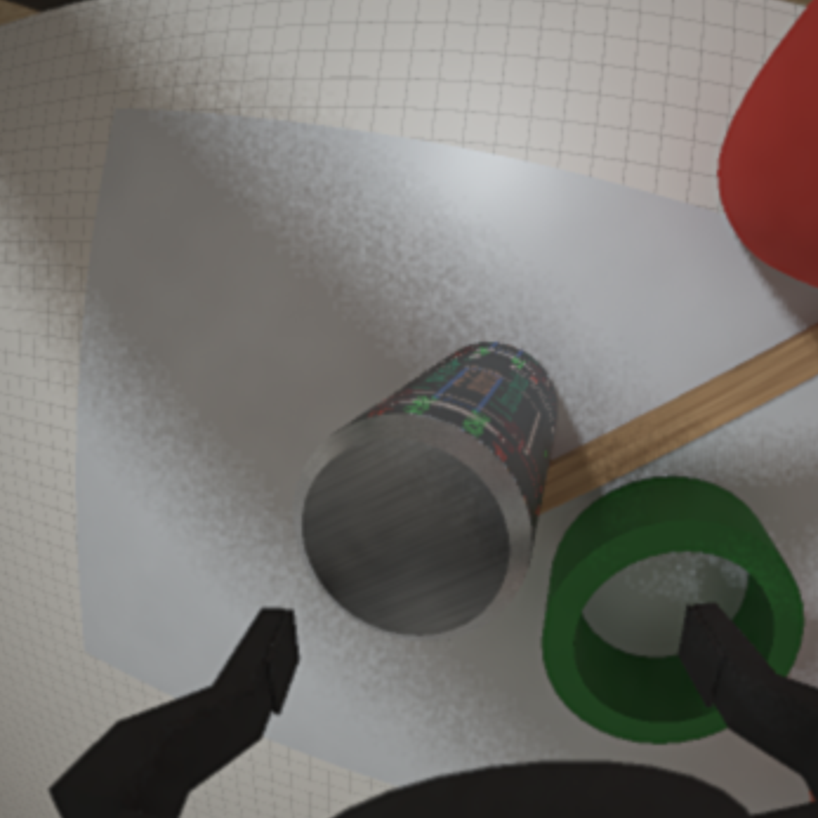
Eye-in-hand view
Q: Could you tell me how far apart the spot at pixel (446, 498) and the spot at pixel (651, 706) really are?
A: 0.17 m
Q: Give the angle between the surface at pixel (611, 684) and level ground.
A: 90°
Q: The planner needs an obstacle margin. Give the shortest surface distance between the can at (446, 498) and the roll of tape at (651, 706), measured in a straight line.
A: 0.03 m
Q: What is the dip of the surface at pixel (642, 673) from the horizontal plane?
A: 90°
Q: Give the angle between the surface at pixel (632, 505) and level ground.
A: 90°
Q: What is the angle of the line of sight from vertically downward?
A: 20°
